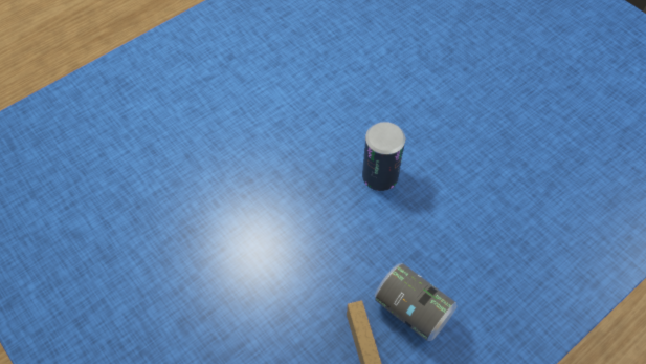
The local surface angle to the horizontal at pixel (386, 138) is 0 degrees.
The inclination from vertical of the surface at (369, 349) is 90 degrees.
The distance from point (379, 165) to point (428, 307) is 26 centimetres.
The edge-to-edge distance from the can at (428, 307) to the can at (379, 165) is 16 centimetres.
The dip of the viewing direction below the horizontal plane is 57 degrees.
